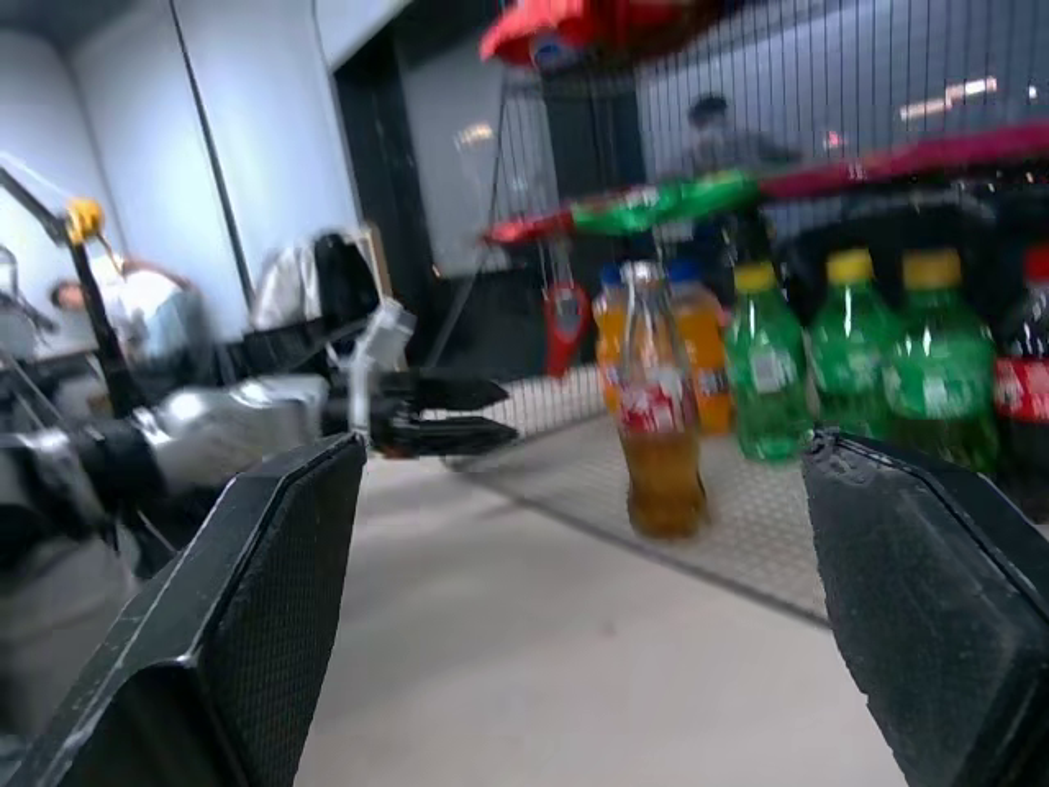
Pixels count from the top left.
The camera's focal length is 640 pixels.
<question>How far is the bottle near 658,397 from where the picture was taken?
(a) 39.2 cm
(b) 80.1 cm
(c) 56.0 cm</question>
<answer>(a) 39.2 cm</answer>
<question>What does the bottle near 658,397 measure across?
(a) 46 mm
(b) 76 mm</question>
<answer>(a) 46 mm</answer>
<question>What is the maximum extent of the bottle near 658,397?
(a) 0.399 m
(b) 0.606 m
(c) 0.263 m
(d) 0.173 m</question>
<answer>(d) 0.173 m</answer>
